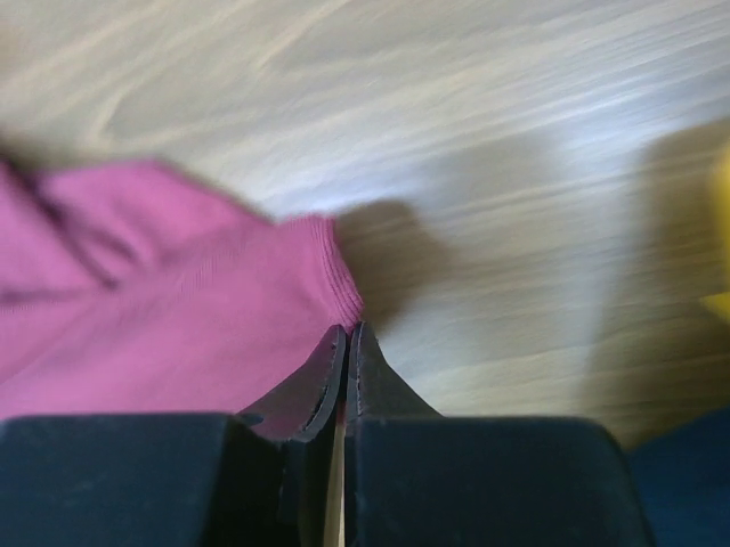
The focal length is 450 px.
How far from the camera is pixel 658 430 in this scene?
0.193m

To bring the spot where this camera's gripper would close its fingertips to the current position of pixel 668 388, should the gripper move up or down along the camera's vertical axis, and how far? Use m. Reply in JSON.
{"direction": "down", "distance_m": 0.028}

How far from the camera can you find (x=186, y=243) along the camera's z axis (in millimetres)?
238

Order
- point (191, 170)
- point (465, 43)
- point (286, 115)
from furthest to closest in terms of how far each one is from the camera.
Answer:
point (191, 170) → point (286, 115) → point (465, 43)

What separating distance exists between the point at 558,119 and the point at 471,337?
100mm

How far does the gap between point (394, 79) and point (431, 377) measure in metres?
0.139

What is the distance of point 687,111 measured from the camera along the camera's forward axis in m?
0.165

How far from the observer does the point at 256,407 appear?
8.2 centimetres

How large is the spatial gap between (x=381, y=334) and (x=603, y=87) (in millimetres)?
141

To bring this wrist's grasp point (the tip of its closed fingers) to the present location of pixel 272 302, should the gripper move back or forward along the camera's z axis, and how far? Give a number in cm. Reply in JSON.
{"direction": "forward", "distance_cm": 7.0}

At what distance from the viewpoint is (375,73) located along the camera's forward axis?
19.6 centimetres

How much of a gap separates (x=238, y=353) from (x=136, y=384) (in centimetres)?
6.5

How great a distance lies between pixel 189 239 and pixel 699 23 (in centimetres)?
23.7

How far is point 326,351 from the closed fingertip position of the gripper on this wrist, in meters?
0.035

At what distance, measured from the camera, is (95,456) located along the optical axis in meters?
0.032

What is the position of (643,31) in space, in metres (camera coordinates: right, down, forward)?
(0.102, -0.090, 0.164)

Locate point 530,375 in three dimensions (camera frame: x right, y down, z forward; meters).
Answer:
(0.075, 0.045, 0.205)

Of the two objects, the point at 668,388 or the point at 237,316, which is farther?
the point at 237,316

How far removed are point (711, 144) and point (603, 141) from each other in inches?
1.43

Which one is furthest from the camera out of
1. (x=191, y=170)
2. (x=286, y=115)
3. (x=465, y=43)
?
(x=191, y=170)

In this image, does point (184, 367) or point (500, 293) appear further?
point (184, 367)

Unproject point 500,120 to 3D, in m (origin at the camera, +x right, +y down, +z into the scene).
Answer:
(0.055, -0.065, 0.185)

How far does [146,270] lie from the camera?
0.246 meters

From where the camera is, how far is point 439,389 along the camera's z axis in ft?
0.722

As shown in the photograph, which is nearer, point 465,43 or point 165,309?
point 465,43

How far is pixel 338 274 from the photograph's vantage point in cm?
19.1

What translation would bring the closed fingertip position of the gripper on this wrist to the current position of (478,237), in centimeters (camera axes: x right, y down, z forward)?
(5.4, -3.6, 4.9)
